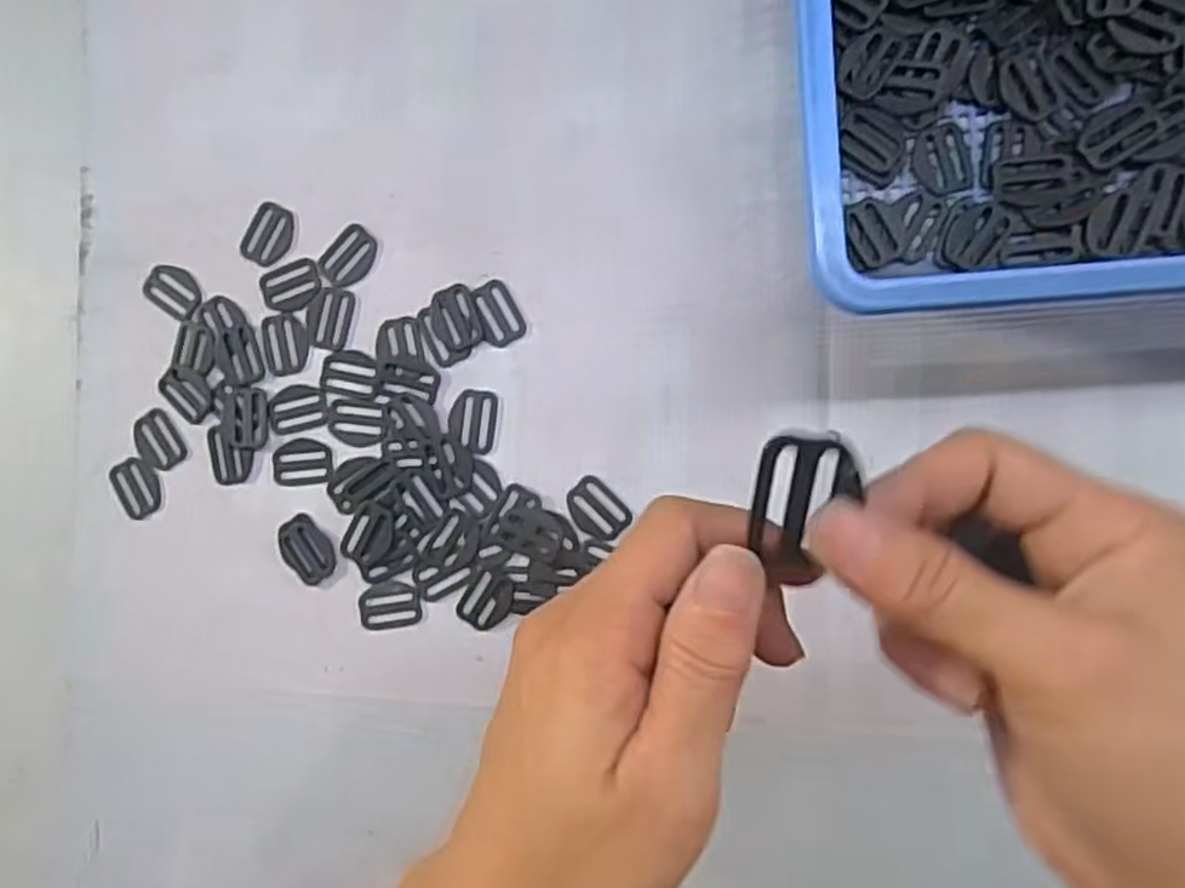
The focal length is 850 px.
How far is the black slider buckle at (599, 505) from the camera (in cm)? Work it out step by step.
Opposite edges: (572, 487), (621, 534)
Physical span ≈ 3.4 cm
Span in the image = √((621 − 572)² + (534 − 487)²) = 68 px
Distance = focal length × physical span / span in the image = 850 × 3.4 / 68 = 42.5 cm
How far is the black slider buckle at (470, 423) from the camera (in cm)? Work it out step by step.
Opposite edges: (474, 389), (474, 454)
Physical span ≈ 3.3 cm
Span in the image = 454 − 389 = 65 px
Distance = focal length × physical span / span in the image = 850 × 3.3 / 65 = 43.2 cm
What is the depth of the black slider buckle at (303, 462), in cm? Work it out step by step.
Opposite edges: (272, 462), (334, 462)
Physical span ≈ 3.2 cm
Span in the image = 334 − 272 = 62 px
Distance = focal length × physical span / span in the image = 850 × 3.2 / 62 = 43.9 cm
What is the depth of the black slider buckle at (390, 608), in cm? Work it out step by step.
Opposite edges: (358, 605), (422, 605)
Physical span ≈ 3.3 cm
Span in the image = 422 − 358 = 64 px
Distance = focal length × physical span / span in the image = 850 × 3.3 / 64 = 43.8 cm
